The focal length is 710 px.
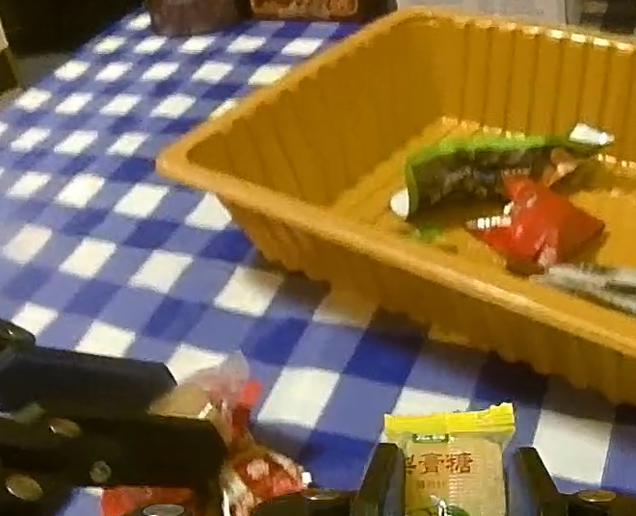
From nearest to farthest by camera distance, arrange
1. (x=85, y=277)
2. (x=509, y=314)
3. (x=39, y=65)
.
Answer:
(x=509, y=314)
(x=85, y=277)
(x=39, y=65)

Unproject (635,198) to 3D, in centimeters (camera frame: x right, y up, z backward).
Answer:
(16.2, 3.2, -34.5)

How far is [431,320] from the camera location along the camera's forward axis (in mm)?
298

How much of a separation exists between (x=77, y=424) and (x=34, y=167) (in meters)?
0.40

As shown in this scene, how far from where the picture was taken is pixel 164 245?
1.289 ft

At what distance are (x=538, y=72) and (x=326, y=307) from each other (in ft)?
0.61

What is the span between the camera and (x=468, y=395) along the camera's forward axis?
0.888 feet

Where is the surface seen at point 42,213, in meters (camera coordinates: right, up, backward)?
(-0.181, 0.030, -0.448)

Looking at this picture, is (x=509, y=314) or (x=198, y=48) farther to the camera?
(x=198, y=48)

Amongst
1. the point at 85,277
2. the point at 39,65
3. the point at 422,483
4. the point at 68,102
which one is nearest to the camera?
the point at 422,483

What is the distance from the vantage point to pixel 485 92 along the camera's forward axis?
41.8 cm

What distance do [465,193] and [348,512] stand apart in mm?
274

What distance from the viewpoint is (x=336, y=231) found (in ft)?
0.85

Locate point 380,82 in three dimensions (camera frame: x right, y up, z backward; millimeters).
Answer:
(34, 103, -415)

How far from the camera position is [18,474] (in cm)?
12.2

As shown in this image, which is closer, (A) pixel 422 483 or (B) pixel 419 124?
(A) pixel 422 483

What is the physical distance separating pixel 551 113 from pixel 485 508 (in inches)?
12.15

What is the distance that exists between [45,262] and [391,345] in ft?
0.72

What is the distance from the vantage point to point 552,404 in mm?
257

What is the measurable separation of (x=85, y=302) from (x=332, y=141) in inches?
6.28

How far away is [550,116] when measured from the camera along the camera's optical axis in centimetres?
39.3

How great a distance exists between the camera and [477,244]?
0.34m

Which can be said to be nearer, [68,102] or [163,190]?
[163,190]
